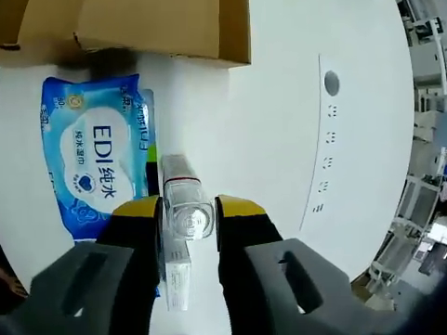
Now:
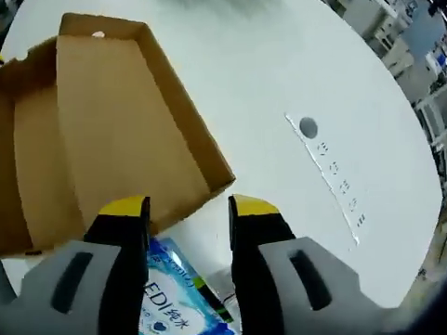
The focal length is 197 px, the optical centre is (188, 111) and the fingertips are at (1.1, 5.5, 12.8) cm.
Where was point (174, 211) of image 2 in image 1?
[172, 51]
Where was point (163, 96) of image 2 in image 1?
out of view
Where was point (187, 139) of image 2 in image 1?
[222, 12]
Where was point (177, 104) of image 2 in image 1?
out of view
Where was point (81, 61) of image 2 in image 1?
out of view
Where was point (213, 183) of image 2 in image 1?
[225, 53]
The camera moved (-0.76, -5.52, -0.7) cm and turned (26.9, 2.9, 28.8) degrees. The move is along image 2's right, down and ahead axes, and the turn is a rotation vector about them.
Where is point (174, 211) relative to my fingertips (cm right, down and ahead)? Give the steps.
Same point in image 1: (172, 51)
Lens distortion: too large to triangulate
Depth ≈ 18.4 cm
Right of the camera ≈ -1.5 cm
Down from the camera ≈ 10.3 cm
Offset = (right, down, depth) - fingertips = (-1.5, 10.3, 18.4) - (1.1, 5.5, 12.8) = (-2.6, 4.8, 5.6) cm
Between the fingers? no
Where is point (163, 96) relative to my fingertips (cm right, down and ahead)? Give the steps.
Same point in image 1: out of view, so can't triangulate
Depth ≈ 28.4 cm
Right of the camera ≈ -3.7 cm
Down from the camera ≈ -2.3 cm
Offset = (right, down, depth) - fingertips = (-3.7, -2.3, 28.4) - (1.1, 5.5, 12.8) = (-4.8, -7.8, 15.6) cm
Between the fingers? no
